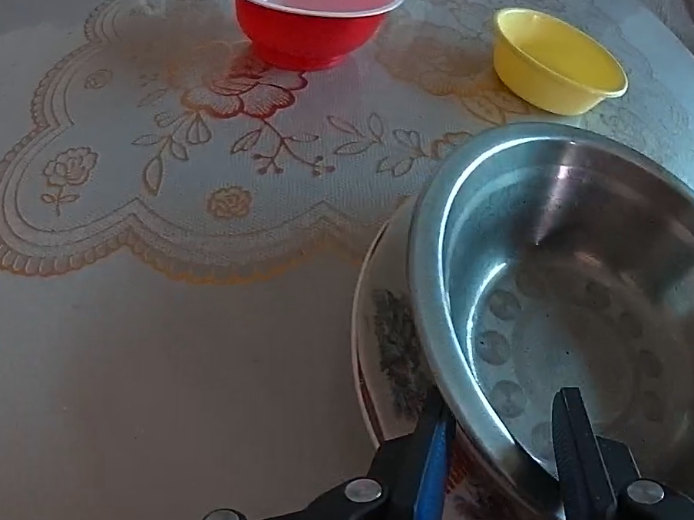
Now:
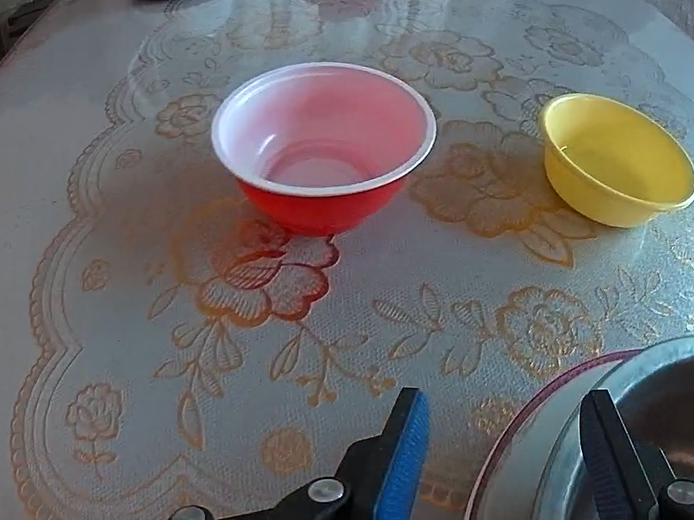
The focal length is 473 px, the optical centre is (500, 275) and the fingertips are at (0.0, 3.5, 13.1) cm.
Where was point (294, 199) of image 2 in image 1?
[279, 15]
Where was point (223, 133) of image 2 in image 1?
out of view
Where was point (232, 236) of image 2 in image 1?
[222, 64]
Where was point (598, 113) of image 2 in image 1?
[545, 27]
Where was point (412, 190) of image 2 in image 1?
[377, 56]
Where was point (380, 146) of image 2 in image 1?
[356, 2]
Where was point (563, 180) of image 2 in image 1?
[505, 63]
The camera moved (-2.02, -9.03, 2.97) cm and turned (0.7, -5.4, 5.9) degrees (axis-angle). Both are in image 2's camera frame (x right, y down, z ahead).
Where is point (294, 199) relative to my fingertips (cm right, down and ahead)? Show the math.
Same point in image 1: (279, 15)
Lens distortion: too large to triangulate
Depth by eye ≈ 19.0 cm
Right of the camera ≈ -8.9 cm
Down from the camera ≈ -3.3 cm
From the fingertips = (right, down, depth) - fingertips = (-8.9, -3.3, 19.0) - (0.0, 3.5, 13.1) = (-8.9, -6.8, 5.9) cm
Is that point where the fingertips would close? no
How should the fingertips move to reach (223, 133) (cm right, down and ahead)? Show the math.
Same point in image 1: out of view, so can't triangulate
Depth by eye ≈ 19.3 cm
Right of the camera ≈ -13.4 cm
Down from the camera ≈ -6.9 cm
From the fingertips = (right, down, depth) - fingertips = (-13.4, -6.9, 19.3) - (0.0, 3.5, 13.1) = (-13.4, -10.4, 6.2) cm
Is that point where the fingertips would close? no
